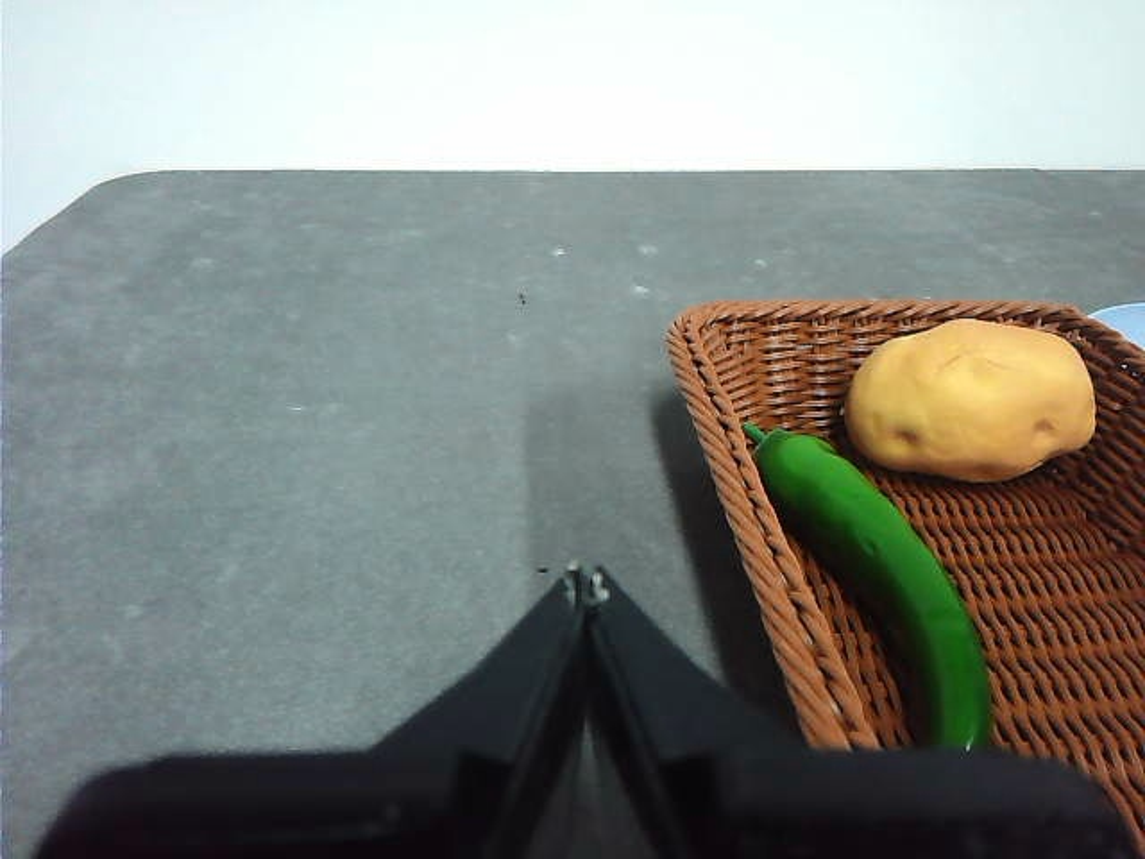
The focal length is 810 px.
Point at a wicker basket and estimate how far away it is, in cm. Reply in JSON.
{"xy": [1043, 546], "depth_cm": 30.3}
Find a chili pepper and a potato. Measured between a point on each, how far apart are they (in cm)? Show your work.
Chili pepper: at (845, 519), depth ≈ 27.1 cm
Potato: at (975, 401), depth ≈ 30.0 cm
Offset in the image plane ≈ 7.0 cm
Depth offset = 30.0 - 27.1 = 2.9 cm
Straight-line distance = sqrt(offset in the image plane^2 + depth offset^2) = sqrt(7.0^2 + 2.9^2) = 7.6 cm
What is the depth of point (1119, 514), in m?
0.311
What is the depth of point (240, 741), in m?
0.239
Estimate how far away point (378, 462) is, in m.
0.358
